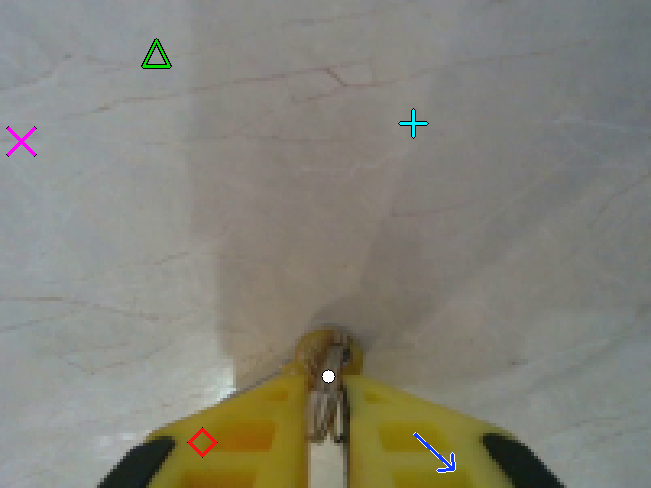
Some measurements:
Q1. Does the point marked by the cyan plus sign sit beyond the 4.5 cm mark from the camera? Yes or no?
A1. yes

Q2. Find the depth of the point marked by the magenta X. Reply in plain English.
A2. Along the camera's viewing axis, the point marked by the magenta X is 8.4 cm out.

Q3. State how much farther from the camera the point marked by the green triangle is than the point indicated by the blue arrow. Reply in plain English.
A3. With the point indicated by the blue arrow set to zero depth, the point marked by the green triangle sits at 2.3 cm.

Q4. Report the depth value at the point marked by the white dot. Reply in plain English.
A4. The image puts the point marked by the white dot at a depth of 9.0 cm.

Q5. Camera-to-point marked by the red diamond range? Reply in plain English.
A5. The point marked by the red diamond appears at a camera distance of 6.4 cm.

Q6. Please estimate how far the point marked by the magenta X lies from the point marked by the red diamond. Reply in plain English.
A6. In the real scene, the point marked by the magenta X and the point marked by the red diamond are separated by 7.3 cm, point to point.

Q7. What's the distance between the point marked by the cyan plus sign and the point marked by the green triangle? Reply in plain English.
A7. The vector from the point marked by the cyan plus sign to the point marked by the green triangle has a length of 5.5 cm.

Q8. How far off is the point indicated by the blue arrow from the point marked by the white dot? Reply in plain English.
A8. Taking depth into account, the point marked by the white dot and the point indicated by the blue arrow are 3.7 cm apart.

